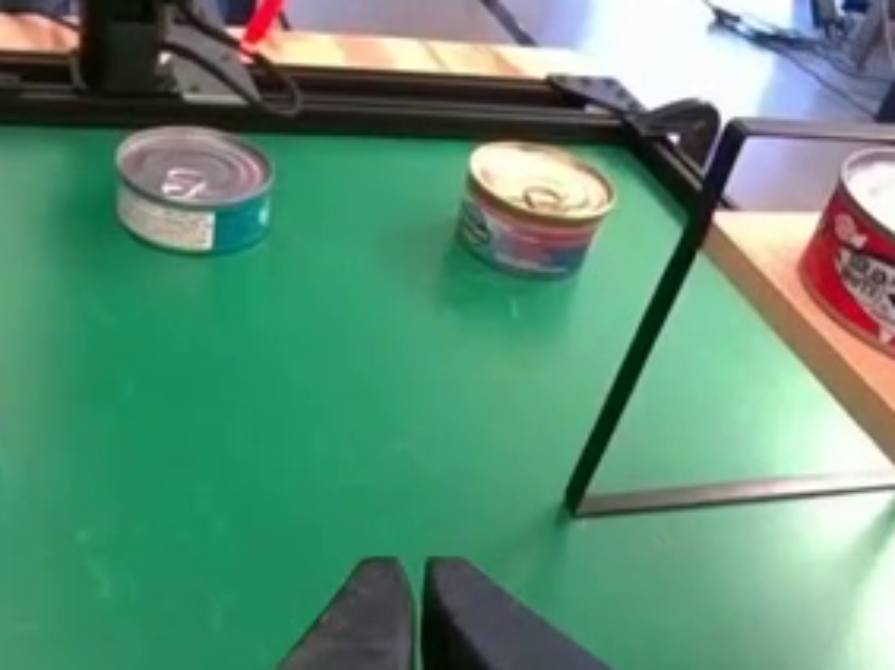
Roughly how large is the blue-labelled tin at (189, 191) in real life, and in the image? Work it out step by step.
True span ~ 8.0 cm
Edges: (118, 191), (270, 191)
Span in pixels = 270 - 118 = 152 px
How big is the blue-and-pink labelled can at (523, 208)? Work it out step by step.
True span ~ 7.5 cm
Edges: (466, 199), (600, 221)
Span in pixels = sqrt((600 - 466)**2 + (221 - 199)**2) = 136 px
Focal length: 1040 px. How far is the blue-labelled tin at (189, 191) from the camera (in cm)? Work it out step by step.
Depth = focal length * true span / span in pixels = 1040 * 8.0 / 152 = 54.7 cm
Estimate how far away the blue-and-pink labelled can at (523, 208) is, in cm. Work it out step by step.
Depth = focal length * true span / span in pixels = 1040 * 7.5 / 136 = 57.4 cm
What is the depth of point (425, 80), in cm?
74.3
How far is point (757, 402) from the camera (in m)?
0.53
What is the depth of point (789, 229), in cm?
34.9
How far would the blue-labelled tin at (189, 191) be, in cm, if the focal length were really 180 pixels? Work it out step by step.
Depth = focal length * true span / span in pixels = 180 * 8.0 / 152 = 9.5 cm
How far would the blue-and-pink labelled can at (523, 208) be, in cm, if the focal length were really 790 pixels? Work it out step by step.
Depth = focal length * true span / span in pixels = 790 * 7.5 / 136 = 43.6 cm
